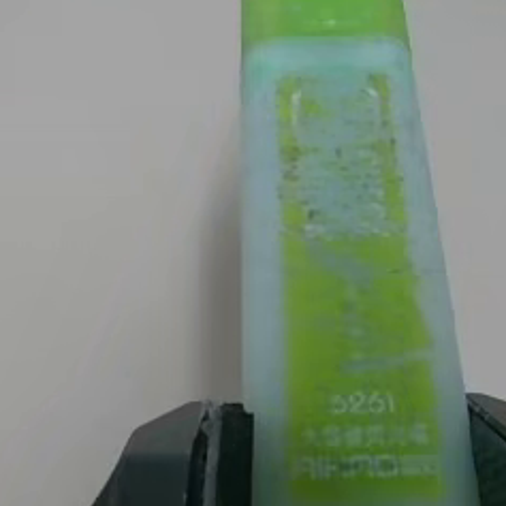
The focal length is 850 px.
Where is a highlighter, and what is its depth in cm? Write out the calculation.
Position in the image: (349, 261)
Opposite edges: (241, 255), (441, 241)
Size in the image = √((441 − 241)² + (255 − 241)²) = 200 px
True size ≈ 2.4 cm
Depth = focal length × true size / size in the image = 850 × 2.4 / 200 = 10.2 cm
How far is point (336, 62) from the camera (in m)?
0.114
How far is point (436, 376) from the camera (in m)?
0.089
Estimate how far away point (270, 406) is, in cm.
9.0
